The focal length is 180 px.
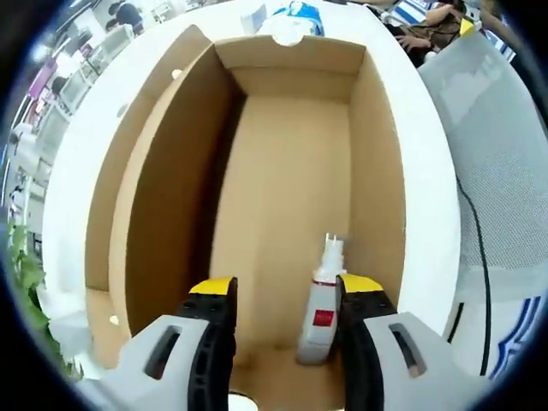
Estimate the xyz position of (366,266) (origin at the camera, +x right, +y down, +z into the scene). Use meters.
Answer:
(0.058, 0.048, 0.109)

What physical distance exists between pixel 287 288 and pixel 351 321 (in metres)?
0.10

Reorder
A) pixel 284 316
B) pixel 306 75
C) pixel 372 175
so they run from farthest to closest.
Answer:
pixel 306 75 → pixel 284 316 → pixel 372 175

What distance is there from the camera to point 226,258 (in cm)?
15.8

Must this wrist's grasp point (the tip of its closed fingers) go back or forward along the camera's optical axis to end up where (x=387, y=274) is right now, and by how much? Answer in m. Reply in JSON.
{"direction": "back", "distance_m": 0.043}

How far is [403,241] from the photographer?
0.07m

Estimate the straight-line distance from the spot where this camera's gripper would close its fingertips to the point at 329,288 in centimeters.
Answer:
4.3

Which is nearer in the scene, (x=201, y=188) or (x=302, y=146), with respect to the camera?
(x=201, y=188)

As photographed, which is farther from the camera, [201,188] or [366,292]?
[201,188]

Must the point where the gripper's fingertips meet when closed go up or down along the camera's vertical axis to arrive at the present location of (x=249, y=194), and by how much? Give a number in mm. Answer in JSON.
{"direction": "up", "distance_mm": 53}

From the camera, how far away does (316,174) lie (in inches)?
6.87

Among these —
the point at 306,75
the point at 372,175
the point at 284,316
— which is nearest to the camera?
the point at 372,175

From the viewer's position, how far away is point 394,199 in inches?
3.45

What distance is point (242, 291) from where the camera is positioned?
15.0 centimetres

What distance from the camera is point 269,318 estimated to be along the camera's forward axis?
0.469 ft

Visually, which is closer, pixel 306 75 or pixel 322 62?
pixel 322 62

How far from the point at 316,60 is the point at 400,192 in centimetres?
14.8

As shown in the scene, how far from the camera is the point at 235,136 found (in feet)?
0.62

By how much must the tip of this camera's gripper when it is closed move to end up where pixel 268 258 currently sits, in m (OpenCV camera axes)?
(-0.010, 0.004, 0.033)

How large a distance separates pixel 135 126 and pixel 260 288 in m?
0.27

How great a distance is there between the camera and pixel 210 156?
0.17 meters

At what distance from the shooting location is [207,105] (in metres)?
0.15

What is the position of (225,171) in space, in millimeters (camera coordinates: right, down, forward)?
(-58, -27, 179)

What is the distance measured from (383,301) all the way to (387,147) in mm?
90

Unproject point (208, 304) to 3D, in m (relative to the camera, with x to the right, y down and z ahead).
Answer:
(-0.035, 0.051, 0.070)

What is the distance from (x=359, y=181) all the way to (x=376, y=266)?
7.8 cm

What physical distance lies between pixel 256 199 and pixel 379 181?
0.360 feet
